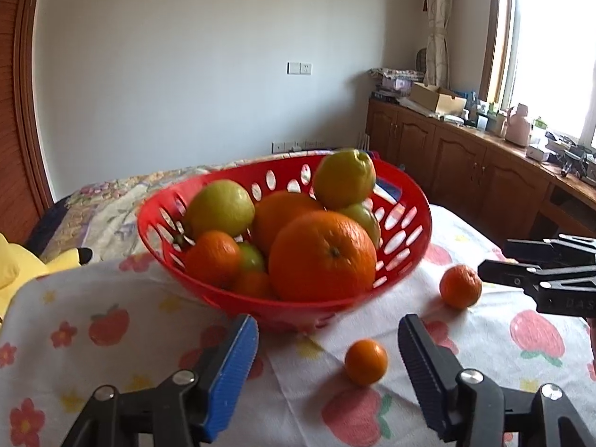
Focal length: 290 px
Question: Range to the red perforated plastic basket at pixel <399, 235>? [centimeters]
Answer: 26.6cm

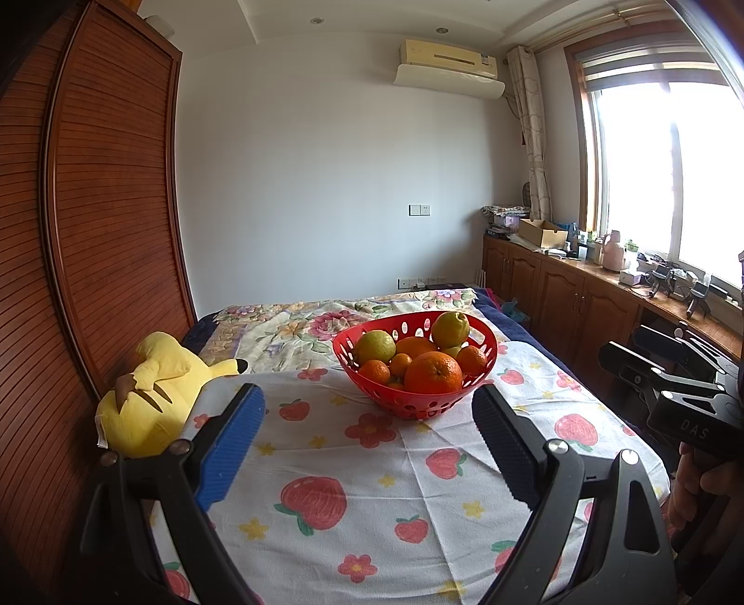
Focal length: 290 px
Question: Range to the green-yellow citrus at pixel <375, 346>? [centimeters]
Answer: 42.2cm

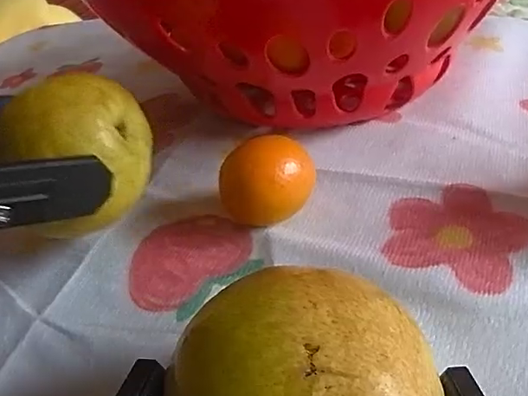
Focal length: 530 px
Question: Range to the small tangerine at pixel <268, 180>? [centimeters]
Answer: 18.5cm

